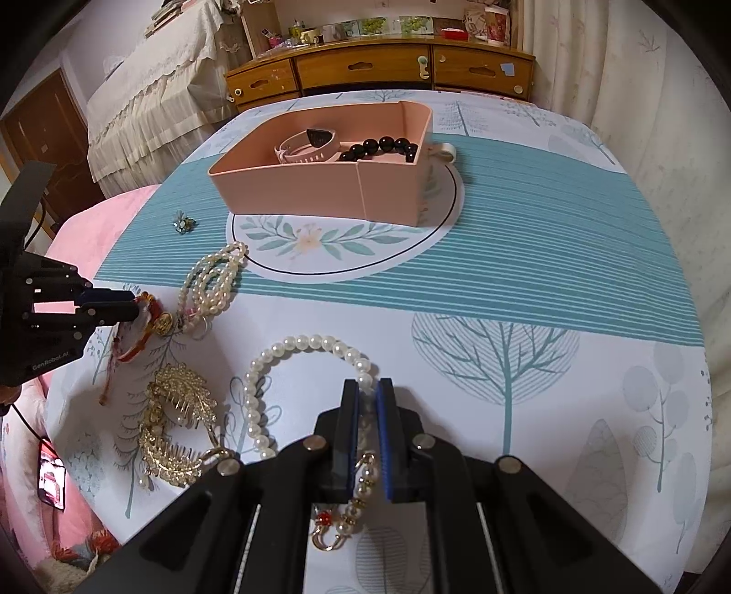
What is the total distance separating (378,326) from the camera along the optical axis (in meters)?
0.148

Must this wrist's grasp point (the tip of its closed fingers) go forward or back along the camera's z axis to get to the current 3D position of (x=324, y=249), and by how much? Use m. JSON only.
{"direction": "forward", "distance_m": 0.051}

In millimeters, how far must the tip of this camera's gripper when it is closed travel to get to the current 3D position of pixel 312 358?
36

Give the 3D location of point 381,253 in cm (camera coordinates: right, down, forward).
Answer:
(0.9, -3.8, 17.2)

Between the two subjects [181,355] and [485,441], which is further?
[181,355]

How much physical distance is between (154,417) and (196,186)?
0.276m

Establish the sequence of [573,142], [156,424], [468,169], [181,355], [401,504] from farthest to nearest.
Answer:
[573,142]
[468,169]
[181,355]
[156,424]
[401,504]

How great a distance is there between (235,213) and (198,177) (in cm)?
15.3

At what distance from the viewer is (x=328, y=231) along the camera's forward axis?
0.189 meters

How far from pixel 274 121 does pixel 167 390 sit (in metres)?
0.272

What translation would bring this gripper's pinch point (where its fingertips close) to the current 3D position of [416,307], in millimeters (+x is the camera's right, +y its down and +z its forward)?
(26, -41, 22)

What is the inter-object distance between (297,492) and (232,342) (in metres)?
0.122

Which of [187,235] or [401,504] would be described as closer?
[401,504]

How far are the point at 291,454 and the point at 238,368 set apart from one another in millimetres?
94

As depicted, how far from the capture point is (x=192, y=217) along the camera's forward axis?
0.776ft

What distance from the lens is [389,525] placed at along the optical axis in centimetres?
9.8

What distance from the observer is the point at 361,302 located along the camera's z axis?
15.7 centimetres

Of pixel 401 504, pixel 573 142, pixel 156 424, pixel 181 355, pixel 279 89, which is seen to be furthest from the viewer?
pixel 279 89

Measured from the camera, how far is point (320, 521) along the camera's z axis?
0.315 ft

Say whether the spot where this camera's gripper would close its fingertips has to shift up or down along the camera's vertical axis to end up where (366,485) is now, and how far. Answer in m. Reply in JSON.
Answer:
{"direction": "down", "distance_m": 0.039}

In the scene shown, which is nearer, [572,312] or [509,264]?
[572,312]

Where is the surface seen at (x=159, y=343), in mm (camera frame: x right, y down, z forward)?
(-151, 21, 162)

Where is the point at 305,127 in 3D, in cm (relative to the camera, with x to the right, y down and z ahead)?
(-6.6, -20.1, 24.7)

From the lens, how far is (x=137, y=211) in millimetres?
544

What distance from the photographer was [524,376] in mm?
123

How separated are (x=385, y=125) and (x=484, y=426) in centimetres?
26.7

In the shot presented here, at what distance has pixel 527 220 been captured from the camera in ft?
0.574
